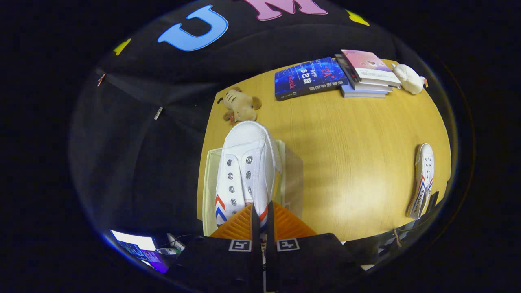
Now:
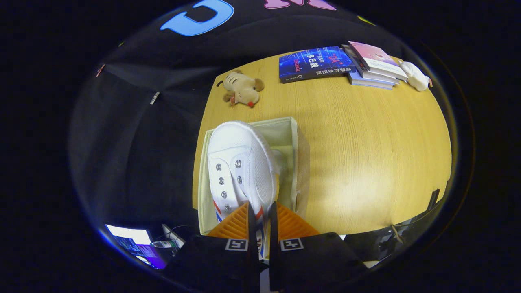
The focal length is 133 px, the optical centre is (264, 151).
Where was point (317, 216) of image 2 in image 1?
[312, 224]
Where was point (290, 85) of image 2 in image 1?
[285, 102]
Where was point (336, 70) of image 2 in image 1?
[328, 84]
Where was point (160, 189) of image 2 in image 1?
[165, 201]
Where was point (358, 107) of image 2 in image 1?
[350, 121]
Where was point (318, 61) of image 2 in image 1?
[310, 76]
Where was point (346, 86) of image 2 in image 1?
[339, 100]
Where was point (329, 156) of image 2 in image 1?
[322, 170]
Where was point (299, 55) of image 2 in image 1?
[293, 71]
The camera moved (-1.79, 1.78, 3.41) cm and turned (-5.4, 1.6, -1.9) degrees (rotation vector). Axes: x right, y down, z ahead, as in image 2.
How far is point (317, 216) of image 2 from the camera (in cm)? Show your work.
Match in image 1: (312, 224)
Lens distortion: too large to triangulate
Estimated depth: about 28.6 cm
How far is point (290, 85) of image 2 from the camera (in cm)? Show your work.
Match in image 1: (285, 102)
Lens distortion: too large to triangulate
Estimated depth: about 41.2 cm
